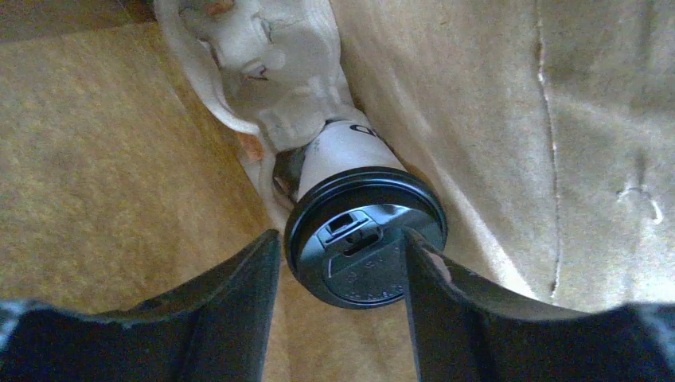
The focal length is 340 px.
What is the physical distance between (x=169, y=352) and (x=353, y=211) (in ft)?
0.341

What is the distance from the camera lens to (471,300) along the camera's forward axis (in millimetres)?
73

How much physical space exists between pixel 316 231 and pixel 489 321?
0.102 metres

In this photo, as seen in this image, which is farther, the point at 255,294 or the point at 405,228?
the point at 405,228

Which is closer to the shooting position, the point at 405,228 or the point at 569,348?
the point at 569,348

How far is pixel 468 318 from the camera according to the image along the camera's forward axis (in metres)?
0.067

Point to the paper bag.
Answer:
(493, 120)

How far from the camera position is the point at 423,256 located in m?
0.106

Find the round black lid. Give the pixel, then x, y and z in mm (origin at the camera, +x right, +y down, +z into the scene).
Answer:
(368, 253), at (12, 29, 162)

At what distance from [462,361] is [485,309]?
1.4 cm

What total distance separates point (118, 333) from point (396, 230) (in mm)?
128

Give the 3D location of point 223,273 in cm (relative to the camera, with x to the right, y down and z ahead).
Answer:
(-3.3, 2.3, 9.5)

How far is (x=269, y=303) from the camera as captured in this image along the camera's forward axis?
125 mm

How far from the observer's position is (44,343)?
36mm

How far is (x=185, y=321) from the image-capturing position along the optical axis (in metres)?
0.060

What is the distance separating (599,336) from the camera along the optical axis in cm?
3.8

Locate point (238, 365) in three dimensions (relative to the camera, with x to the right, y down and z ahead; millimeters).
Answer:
(-27, 45, 88)

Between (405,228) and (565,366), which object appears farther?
(405,228)

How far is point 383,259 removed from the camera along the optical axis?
164 mm

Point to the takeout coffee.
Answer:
(348,155)
